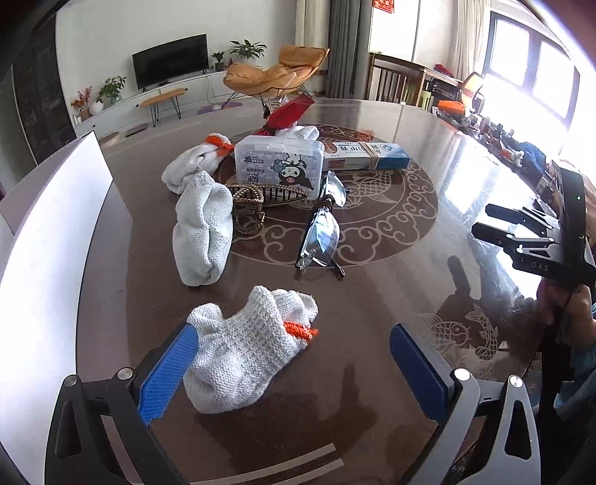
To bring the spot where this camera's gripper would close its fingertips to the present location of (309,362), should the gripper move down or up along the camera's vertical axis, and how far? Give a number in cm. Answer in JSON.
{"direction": "down", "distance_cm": 3.5}

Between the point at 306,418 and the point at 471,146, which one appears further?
the point at 471,146

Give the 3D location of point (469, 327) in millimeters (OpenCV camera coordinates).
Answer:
(160, 61, 153)

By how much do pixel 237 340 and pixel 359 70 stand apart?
2784mm

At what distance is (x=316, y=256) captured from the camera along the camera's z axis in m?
0.174

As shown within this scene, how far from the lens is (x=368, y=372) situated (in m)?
0.138

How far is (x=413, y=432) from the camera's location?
10.7cm

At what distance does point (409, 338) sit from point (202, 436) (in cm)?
13.7

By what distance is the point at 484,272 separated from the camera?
0.190m

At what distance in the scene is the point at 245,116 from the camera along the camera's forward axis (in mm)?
420

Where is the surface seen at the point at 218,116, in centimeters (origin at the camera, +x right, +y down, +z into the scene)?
(-16.7, -32.6, 43.1)

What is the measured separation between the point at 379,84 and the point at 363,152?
2.441m

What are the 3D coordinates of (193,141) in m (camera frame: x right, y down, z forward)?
(-0.177, -0.212, 0.346)

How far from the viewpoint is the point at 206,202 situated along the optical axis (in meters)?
0.165

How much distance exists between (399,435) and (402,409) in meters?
0.020

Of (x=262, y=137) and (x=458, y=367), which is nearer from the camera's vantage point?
(x=458, y=367)

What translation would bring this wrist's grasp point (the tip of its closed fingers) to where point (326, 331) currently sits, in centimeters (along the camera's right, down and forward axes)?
(2.5, 1.7, 2.6)

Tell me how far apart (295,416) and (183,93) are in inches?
105.10

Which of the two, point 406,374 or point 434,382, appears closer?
point 434,382

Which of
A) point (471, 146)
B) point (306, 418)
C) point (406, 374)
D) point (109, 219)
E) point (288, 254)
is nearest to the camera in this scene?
point (406, 374)

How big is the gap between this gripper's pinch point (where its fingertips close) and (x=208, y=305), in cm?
5.2

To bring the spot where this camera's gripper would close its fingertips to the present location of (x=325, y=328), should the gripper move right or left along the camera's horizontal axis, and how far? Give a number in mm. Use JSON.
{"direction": "right", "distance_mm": 24}

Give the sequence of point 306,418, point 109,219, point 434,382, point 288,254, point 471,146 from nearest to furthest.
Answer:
point 434,382
point 306,418
point 288,254
point 109,219
point 471,146

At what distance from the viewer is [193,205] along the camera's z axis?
0.501 feet

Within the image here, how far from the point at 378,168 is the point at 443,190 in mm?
109

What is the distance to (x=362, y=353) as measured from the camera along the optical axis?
14.6cm

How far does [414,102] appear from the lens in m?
1.535
